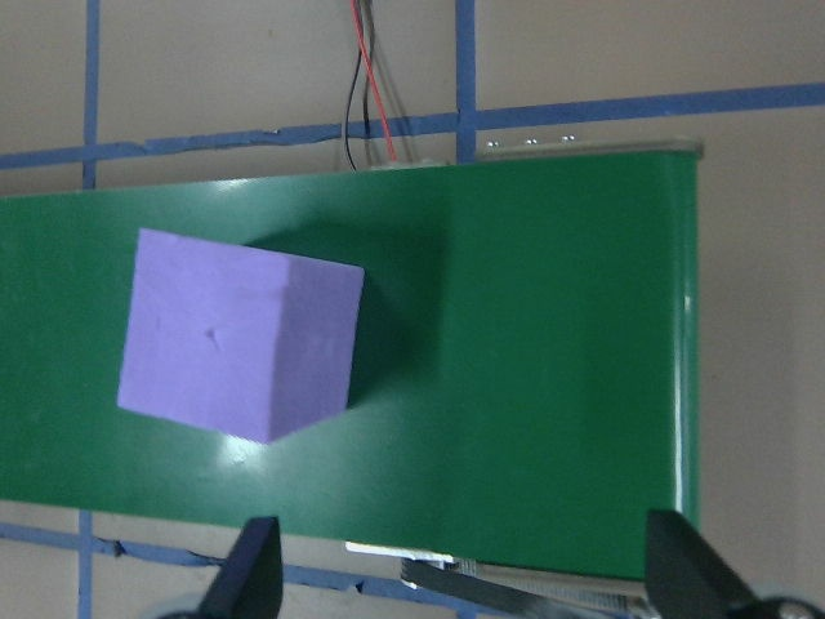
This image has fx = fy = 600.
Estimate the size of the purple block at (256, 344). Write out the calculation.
Real size ≈ 8.2 cm
Edges: (129, 322), (351, 361)
Apparent size = √((351 - 129)² + (361 - 322)²) = 225 px
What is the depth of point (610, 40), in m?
0.28
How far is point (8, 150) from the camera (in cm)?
39.0
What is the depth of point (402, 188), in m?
0.24
